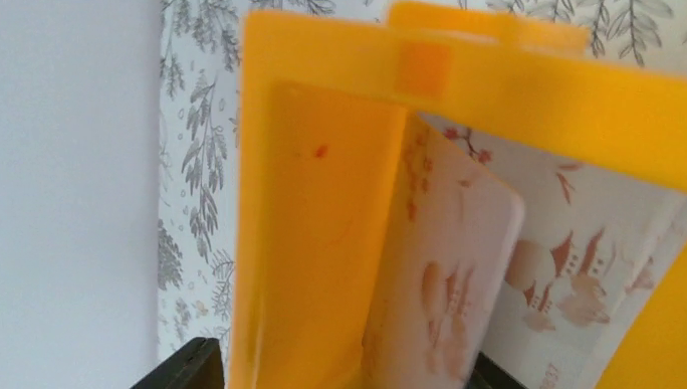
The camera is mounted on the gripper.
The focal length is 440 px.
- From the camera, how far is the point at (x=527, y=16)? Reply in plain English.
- In camera coordinates, the point at (x=527, y=16) has a depth of 11.7 cm.
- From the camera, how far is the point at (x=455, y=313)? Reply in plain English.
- In camera coordinates, the point at (x=455, y=313) has a depth of 8.2 cm.
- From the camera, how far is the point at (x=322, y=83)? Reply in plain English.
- In camera coordinates, the point at (x=322, y=83) has a depth of 6.6 cm.
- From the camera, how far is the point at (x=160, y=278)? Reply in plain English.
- In camera coordinates, the point at (x=160, y=278) has a depth of 29.9 cm.
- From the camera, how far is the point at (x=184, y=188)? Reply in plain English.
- In camera coordinates, the point at (x=184, y=188) has a depth of 24.6 cm.
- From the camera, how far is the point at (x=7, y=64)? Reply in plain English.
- In camera coordinates, the point at (x=7, y=64) has a depth of 17.9 cm.
